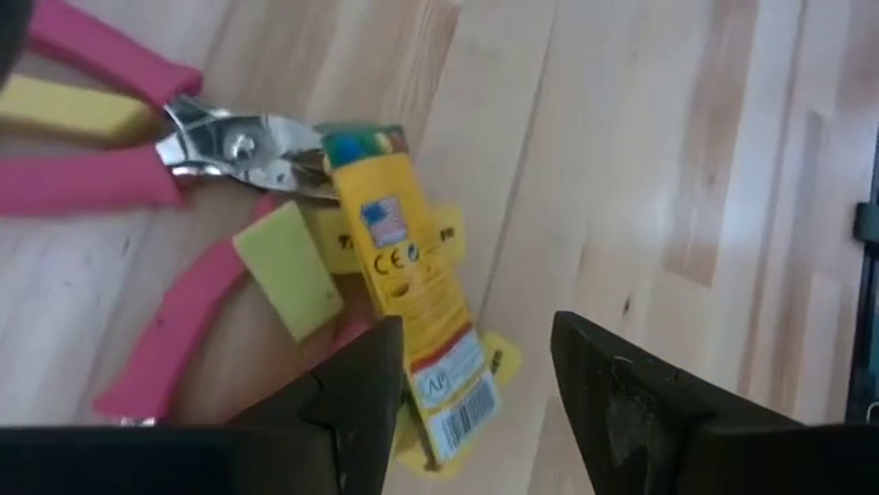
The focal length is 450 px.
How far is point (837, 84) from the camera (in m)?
0.301
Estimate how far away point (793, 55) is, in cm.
28.2
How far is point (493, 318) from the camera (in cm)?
18.7
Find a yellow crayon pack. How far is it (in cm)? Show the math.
Pixel: (409, 275)
Opposite edges: (358, 131), (470, 441)
Size in pixels = sqrt((470 - 358)**2 + (441 - 131)**2) = 330 px
Physical size ~ 11.0 cm
Depth = focal length * physical size / size in pixels = 450 * 11.0 / 330 = 15.0 cm
